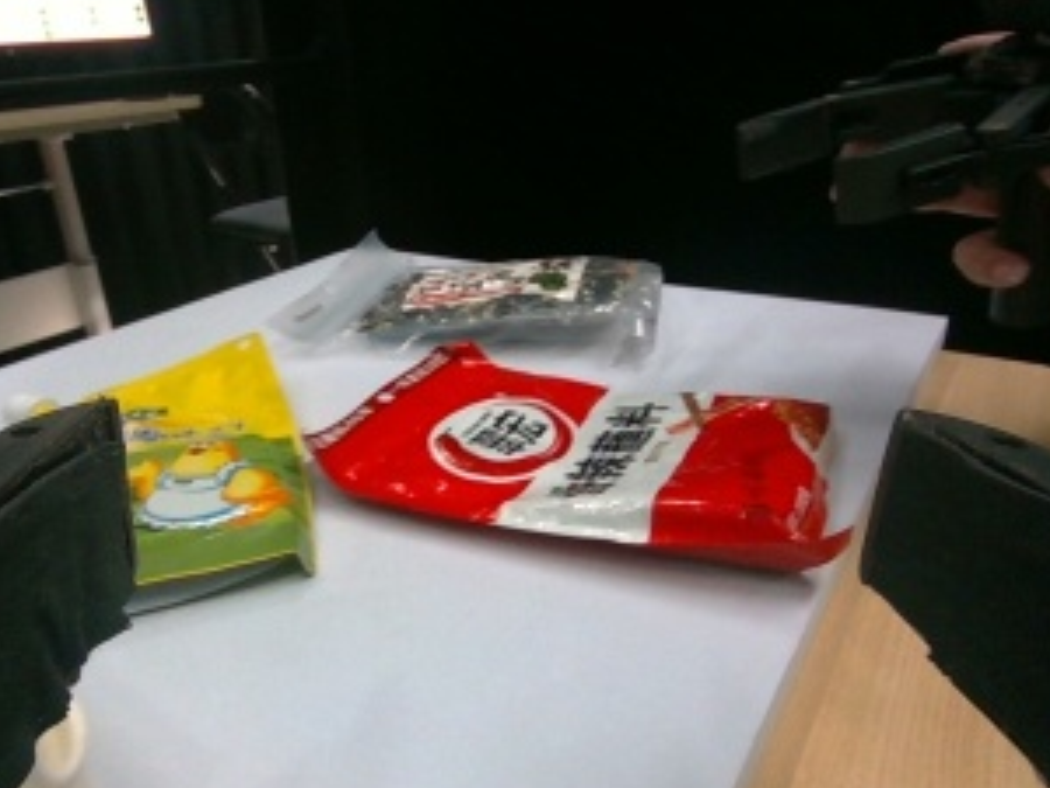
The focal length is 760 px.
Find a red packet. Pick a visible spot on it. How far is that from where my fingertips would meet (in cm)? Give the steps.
Where the fingertips would meet: at (492, 457), depth ~ 11.4 cm
Red packet: at (670, 471), depth ~ 30.2 cm
Forward = object depth - fingertip depth = 30.2 - 11.4 = 18.8 cm
Right of the fingertips ~ 8.7 cm
Down from the fingertips ~ 1.8 cm
Distance = sqrt(forward**2 + right**2 + down**2) = sqrt(18.8**2 + 8.7**2 + 1.8**2) = 20.8 cm
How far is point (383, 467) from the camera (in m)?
0.329
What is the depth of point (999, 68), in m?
0.288
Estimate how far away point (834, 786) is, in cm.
21.4
